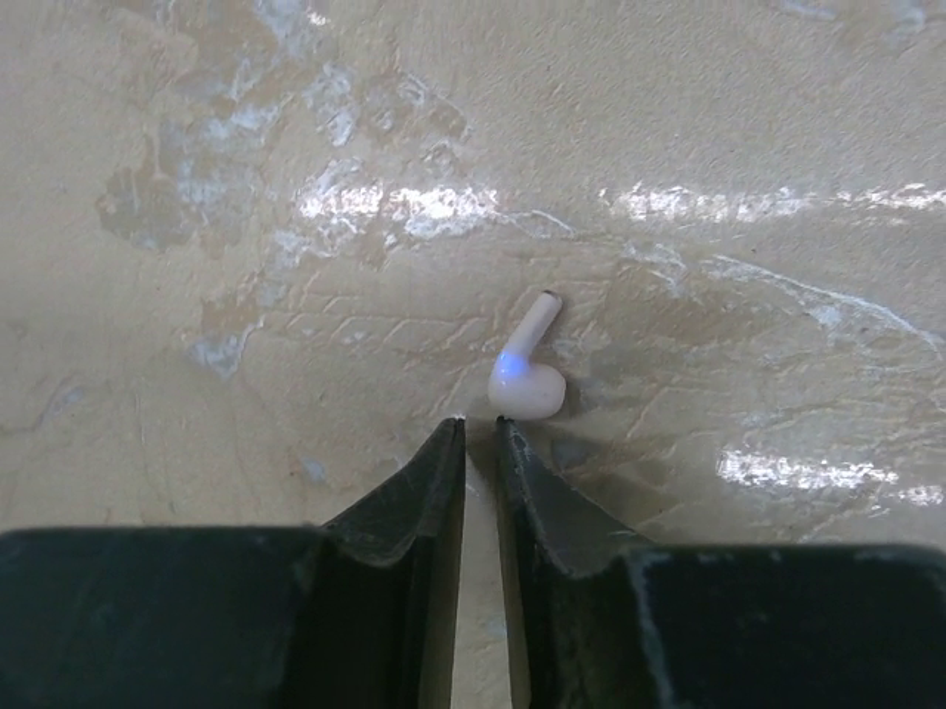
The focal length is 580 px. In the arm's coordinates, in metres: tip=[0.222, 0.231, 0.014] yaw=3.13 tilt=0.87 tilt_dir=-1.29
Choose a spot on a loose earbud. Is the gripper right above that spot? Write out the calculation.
Loose earbud: at (526, 381)
Where the gripper would land: (483, 430)
Gap right in the image ~ 0.012 m
Gap up in the image ~ 0.014 m
Image right, in the arm's axes = (cos(yaw), sin(yaw)) = (cos(3.13), sin(3.13)) = (-1.000, 0.012)
Image up, in the arm's axes = (-sin(yaw), cos(yaw)) = (-0.012, -1.000)
Move = gap right * image right + gap up * image up = 0.012 * (-1.000, 0.012) + 0.014 * (-0.012, -1.000) = (-0.012, -0.014) m
Target = tip + move = (0.222, 0.231) + (-0.012, -0.014) = (0.210, 0.217) m
Length of the move = sqrt((-0.012)**2 + (-0.014)**2) = 0.018 m
Lined up (within 0.02 m)? 0.018 < 0.02, so yes
